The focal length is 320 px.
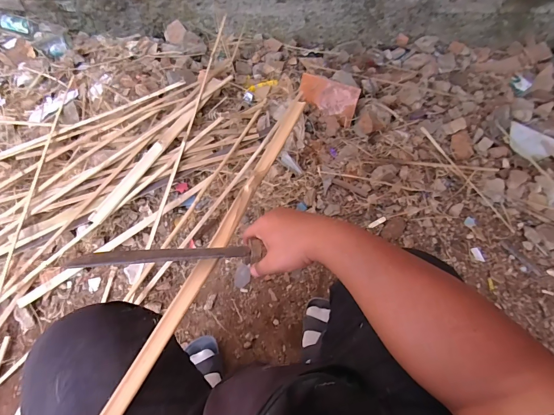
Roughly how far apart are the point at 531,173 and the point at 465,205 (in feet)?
0.857

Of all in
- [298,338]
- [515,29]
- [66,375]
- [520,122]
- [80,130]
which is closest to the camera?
[66,375]

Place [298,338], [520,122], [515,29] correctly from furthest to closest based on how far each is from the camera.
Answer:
[515,29]
[520,122]
[298,338]

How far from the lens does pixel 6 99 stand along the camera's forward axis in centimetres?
107.2

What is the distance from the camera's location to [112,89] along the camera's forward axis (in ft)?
3.558

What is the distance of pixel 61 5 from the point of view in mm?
1201

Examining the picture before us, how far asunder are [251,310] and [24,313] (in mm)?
540

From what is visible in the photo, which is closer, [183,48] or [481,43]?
[183,48]

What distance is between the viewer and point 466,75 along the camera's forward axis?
1.255 meters

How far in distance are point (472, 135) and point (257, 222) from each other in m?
0.982

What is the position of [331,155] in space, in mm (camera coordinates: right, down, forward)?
(172, -164, 1005)

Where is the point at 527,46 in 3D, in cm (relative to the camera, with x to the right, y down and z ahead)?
(104.1, -67.0, 131.2)

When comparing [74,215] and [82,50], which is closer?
[74,215]

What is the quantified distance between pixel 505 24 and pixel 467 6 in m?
0.202

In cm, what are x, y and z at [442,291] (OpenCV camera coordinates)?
(15.5, 7.9, 29.8)

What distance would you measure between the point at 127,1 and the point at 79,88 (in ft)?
1.280

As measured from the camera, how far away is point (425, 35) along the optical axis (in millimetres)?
1280

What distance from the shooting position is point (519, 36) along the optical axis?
1.326m

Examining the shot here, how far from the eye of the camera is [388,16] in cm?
122.9

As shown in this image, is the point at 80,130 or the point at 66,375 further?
the point at 80,130

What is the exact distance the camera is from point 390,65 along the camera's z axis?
1.289 m

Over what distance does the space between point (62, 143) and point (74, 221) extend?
0.313 meters

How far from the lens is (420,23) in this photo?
1273 mm
